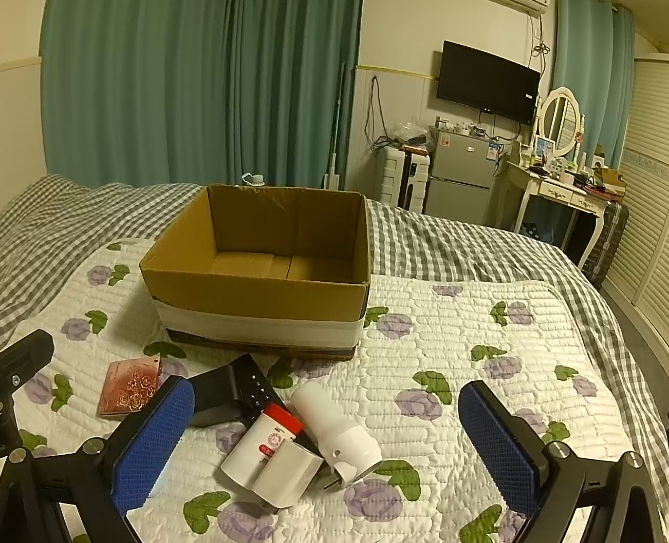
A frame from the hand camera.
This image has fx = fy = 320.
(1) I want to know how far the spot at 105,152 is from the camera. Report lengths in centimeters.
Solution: 102.6 cm.
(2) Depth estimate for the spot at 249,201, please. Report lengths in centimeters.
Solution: 40.7 cm.
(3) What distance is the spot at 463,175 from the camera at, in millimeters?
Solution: 1742 mm.
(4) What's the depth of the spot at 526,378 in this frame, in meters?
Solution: 0.293 m.
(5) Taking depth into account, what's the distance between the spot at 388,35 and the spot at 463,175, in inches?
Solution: 43.4 in.
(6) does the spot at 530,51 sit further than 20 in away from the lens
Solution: Yes.
